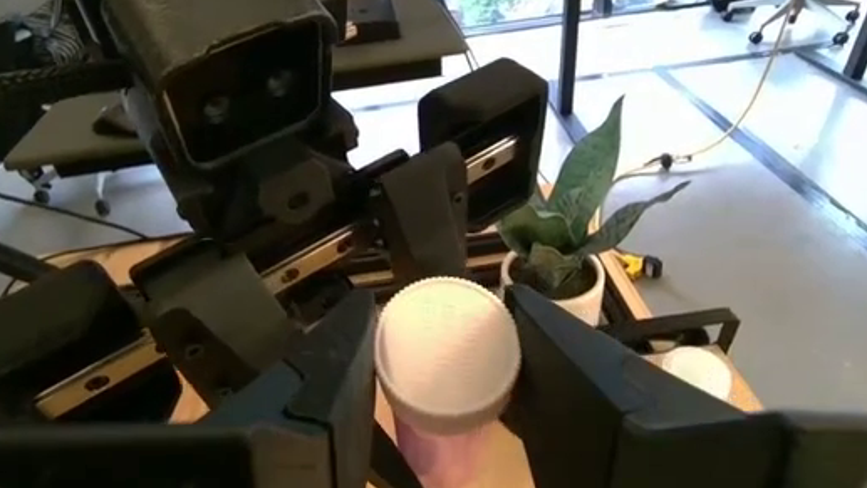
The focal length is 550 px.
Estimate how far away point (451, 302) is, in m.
0.10
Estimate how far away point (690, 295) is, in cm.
172.2
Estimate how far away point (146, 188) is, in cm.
264.3
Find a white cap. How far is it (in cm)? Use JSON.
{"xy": [445, 353], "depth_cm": 9.2}
